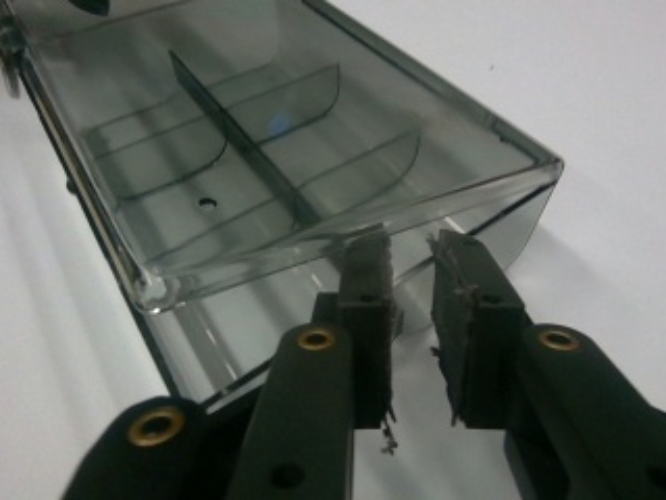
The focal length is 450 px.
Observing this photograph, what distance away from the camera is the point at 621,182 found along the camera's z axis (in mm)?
194

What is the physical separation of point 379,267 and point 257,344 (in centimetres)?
8.0

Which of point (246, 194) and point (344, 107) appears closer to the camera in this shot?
point (246, 194)

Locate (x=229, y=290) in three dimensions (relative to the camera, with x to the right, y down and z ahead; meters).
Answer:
(-0.037, 0.015, 0.166)

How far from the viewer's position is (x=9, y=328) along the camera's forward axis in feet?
0.536

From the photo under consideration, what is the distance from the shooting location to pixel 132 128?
8.96 inches

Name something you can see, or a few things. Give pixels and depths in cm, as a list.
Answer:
- box [240, 136]: 20.0 cm

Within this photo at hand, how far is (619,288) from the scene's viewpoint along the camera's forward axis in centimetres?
16.0

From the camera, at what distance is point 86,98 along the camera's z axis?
22.0 centimetres

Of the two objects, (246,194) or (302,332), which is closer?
(302,332)

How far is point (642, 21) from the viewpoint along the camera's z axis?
0.284 meters

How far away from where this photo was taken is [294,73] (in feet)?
0.817

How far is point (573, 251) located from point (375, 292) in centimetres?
12.7

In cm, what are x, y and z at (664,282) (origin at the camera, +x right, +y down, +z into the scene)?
(12.5, 1.2, 16.1)

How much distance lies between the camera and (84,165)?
13.5cm

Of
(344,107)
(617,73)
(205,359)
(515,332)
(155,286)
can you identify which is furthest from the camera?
(617,73)

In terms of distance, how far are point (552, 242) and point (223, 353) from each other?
0.131 metres
